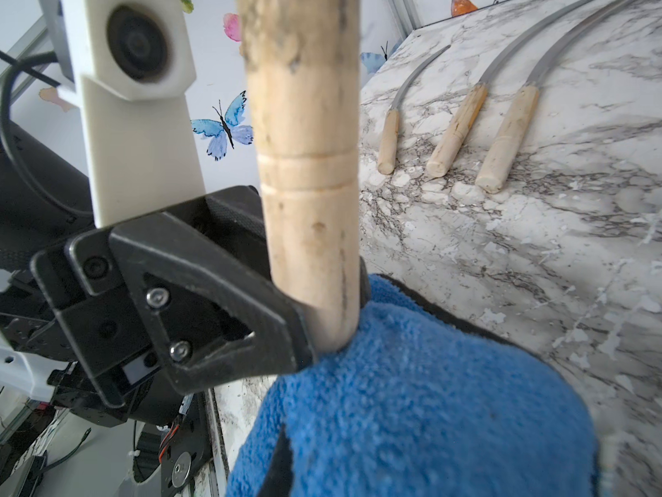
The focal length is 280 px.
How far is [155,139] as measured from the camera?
100 mm

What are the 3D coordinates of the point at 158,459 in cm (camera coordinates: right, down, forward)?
(-22.1, 25.1, 33.9)

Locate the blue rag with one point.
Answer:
(427, 408)

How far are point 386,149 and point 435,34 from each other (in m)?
0.322

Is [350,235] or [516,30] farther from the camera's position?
[516,30]

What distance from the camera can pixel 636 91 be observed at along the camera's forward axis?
0.260 m

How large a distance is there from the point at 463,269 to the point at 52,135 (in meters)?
0.630

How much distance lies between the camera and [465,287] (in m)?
0.248

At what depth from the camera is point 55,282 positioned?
0.293ft

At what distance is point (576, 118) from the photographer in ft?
0.912

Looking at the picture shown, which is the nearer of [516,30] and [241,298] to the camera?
[241,298]

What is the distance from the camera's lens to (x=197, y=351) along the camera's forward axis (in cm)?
9.8

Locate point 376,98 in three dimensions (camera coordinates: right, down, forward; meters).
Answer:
(0.085, -0.266, 0.536)

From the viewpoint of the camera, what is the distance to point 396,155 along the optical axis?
0.405 meters

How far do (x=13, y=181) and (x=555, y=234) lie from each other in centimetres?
34.1

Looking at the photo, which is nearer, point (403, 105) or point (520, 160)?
point (520, 160)

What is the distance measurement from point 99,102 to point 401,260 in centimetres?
26.9

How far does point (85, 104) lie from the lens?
0.081 meters
